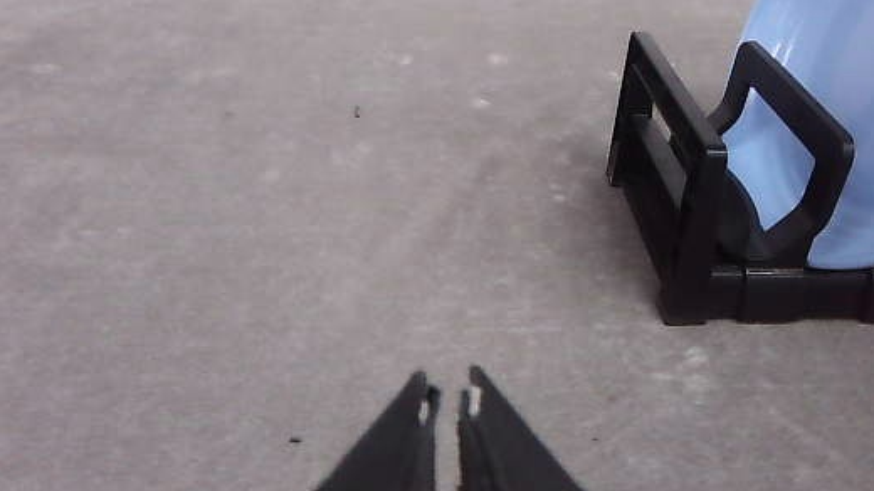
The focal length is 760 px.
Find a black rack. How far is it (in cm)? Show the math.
Position in the image: (723, 266)
Endpoints: (785, 69), (785, 320)
Span in pixels = 320 - 69 = 251 px
Physical span ~ 10.5 cm
Distance = focal length * physical span / span in pixels = 760 * 10.5 / 251 = 31.8 cm
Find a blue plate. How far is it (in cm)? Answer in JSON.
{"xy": [858, 10], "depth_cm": 37.0}
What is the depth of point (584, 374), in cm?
28.4
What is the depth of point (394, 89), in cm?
49.5
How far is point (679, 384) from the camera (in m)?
0.28
